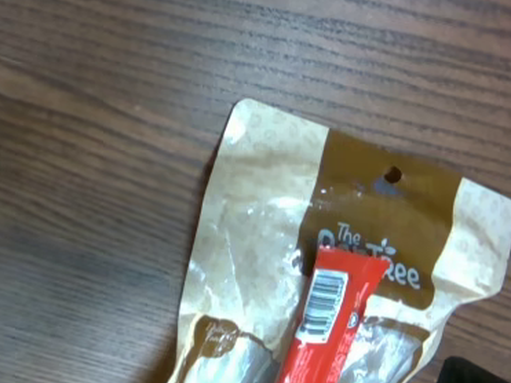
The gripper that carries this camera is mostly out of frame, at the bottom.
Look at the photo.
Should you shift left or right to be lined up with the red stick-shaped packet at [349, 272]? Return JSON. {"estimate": "right"}
